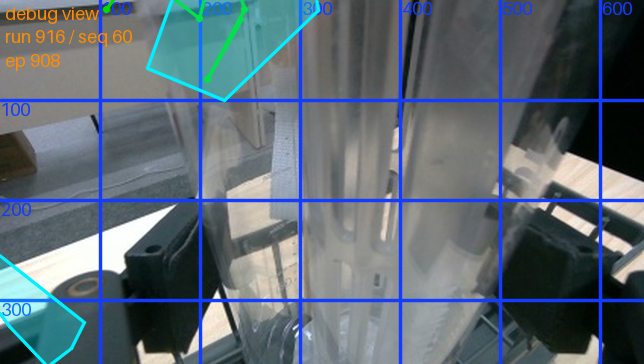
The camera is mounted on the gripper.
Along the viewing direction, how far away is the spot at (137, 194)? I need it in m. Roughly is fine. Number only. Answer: 1.4
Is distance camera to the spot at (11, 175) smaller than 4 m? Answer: Yes.
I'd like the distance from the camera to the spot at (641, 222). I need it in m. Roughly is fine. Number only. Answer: 0.3
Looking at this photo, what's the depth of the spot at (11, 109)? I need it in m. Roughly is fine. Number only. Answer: 1.1
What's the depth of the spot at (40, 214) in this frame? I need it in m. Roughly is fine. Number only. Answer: 1.3
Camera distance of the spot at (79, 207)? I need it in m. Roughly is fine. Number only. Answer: 1.3
